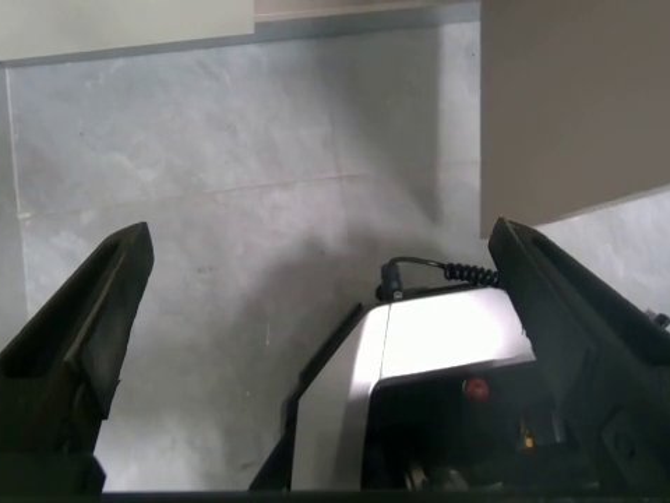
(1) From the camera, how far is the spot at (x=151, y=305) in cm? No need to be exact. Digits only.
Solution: 78
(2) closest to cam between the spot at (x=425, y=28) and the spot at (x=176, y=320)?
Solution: spot at (x=176, y=320)
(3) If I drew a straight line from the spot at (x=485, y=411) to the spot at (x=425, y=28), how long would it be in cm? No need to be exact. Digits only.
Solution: 72
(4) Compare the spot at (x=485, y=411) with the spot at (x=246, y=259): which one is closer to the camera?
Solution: spot at (x=485, y=411)
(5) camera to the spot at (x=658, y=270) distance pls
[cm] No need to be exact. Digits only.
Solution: 92
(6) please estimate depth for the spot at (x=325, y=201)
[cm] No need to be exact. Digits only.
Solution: 84
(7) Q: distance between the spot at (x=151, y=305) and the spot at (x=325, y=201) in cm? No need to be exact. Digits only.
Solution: 37
